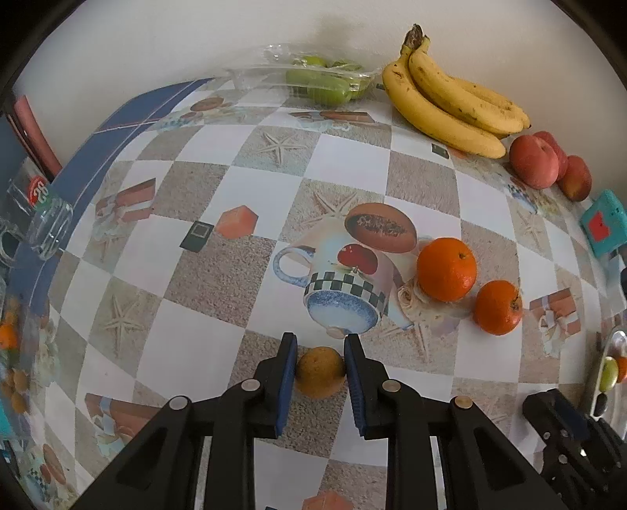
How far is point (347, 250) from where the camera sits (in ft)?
0.521

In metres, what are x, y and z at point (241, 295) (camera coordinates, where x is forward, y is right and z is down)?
(0.145, -0.047, 0.012)

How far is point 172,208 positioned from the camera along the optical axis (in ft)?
0.558

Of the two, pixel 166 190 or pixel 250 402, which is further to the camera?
pixel 166 190

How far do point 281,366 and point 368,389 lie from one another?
0.033 meters

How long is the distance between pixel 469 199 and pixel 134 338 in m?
0.293

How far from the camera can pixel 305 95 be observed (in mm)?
237

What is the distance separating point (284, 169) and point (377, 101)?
188 millimetres

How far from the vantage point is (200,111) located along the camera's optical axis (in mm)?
237

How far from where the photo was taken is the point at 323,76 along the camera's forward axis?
7.55 inches

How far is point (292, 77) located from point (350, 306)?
0.262 meters

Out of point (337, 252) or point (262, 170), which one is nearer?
point (337, 252)

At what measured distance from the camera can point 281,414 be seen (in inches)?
2.67

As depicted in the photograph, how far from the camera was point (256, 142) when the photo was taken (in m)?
0.196

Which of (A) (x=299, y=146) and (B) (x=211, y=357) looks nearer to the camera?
(B) (x=211, y=357)

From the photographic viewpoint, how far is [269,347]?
0.133 metres

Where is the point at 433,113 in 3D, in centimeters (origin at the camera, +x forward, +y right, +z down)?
(19.3, 12.4, -17.4)

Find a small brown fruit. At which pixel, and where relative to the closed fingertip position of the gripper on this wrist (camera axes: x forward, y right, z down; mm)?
(319,371), offset (-28, 1, 8)

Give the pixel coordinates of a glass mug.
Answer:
(47, 224)
